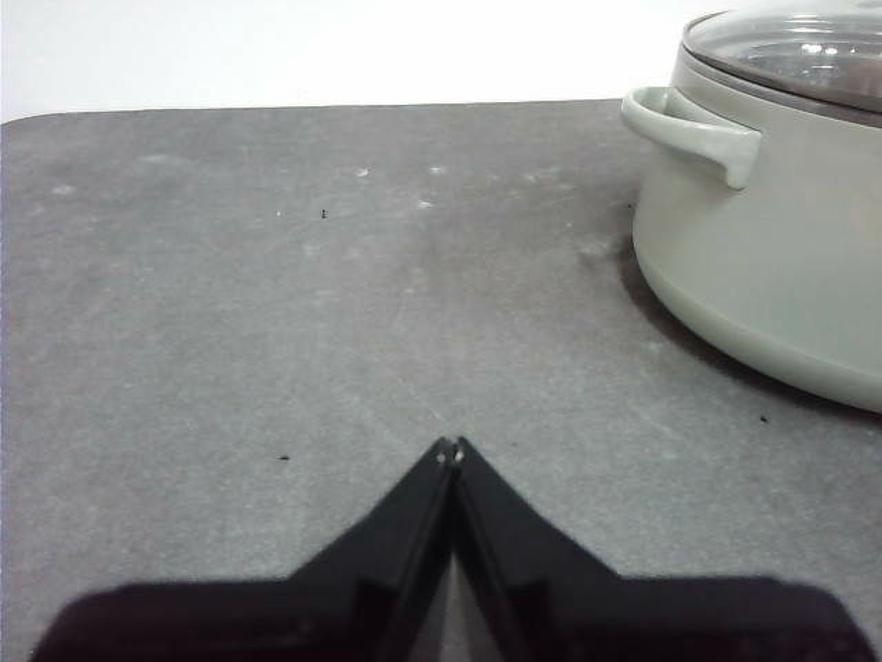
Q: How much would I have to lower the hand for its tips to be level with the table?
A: 4 in
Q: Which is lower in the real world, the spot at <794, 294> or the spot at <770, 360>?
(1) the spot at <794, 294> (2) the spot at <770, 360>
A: (2) the spot at <770, 360>
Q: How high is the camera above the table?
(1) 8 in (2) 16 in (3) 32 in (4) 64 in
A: (1) 8 in
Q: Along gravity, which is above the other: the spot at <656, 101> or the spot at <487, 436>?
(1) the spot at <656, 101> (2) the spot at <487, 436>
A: (1) the spot at <656, 101>
